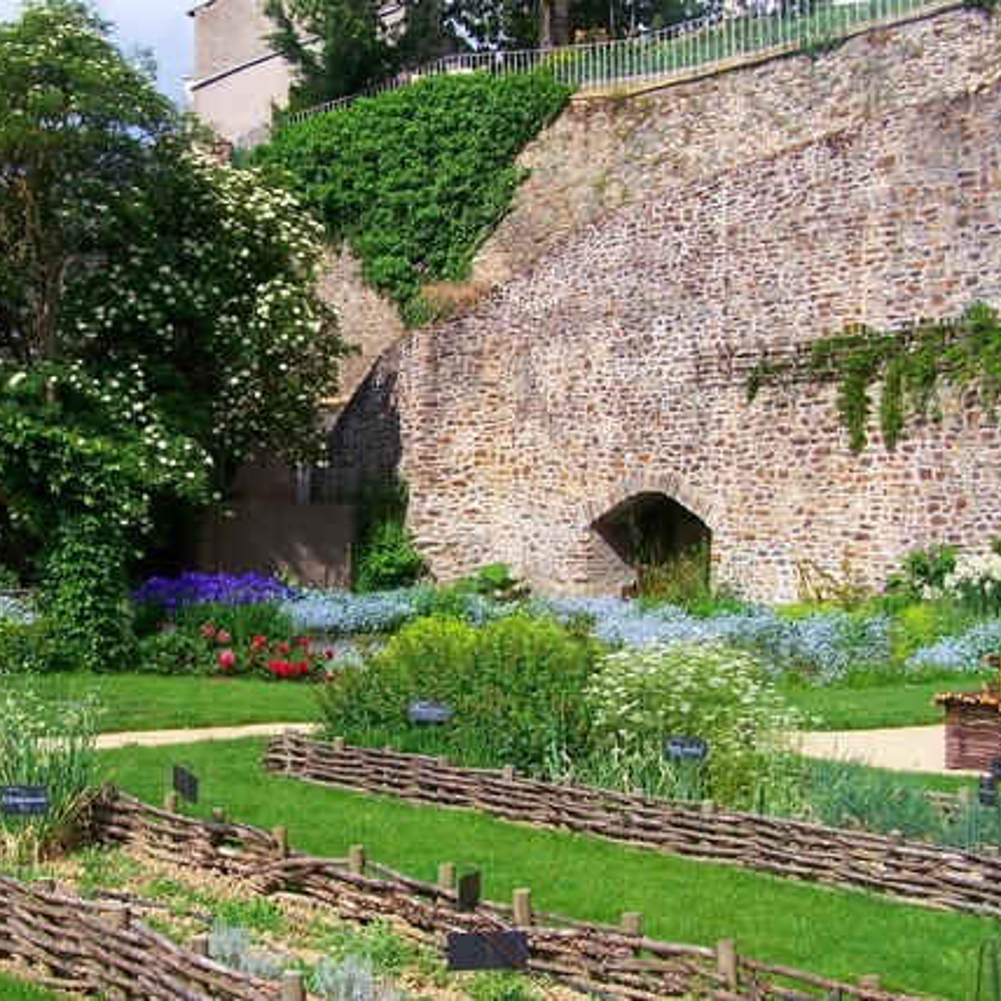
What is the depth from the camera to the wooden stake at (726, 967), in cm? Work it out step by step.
Edge pixels: (723, 938), (733, 995)
Real size across the view ~ 18.7 cm
Size in pixels = sqrt((733 - 723)**2 + (995 - 938)**2) = 58 px
Focal length ~ 1680 px
Distance from the camera = focal length * real size / size in pixels = 1680 * 18.7 / 58 = 541.7 cm
